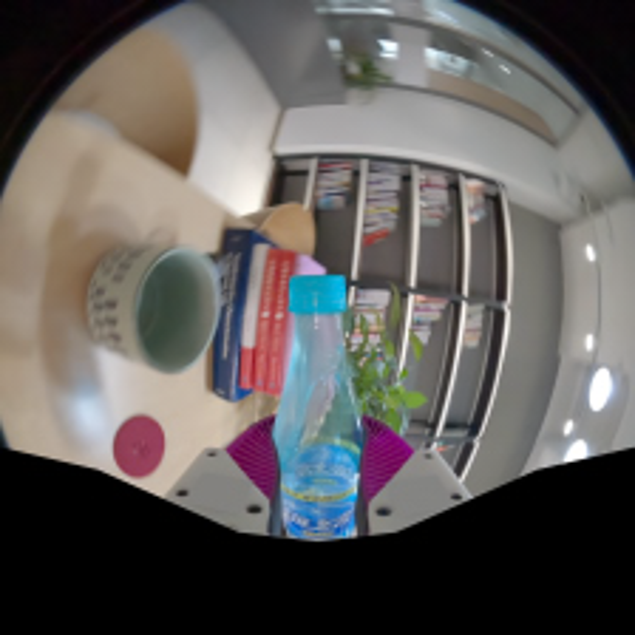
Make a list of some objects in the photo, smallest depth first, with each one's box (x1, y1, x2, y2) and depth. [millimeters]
1. dark pink round coaster: [113, 417, 164, 476]; 194 mm
2. green ceramic mug: [88, 247, 221, 374]; 219 mm
3. blue book: [213, 230, 272, 403]; 327 mm
4. red book: [238, 244, 272, 388]; 330 mm
5. red book: [252, 249, 281, 391]; 333 mm
6. red book: [264, 249, 298, 397]; 338 mm
7. gray bookshelf: [269, 153, 513, 479]; 1606 mm

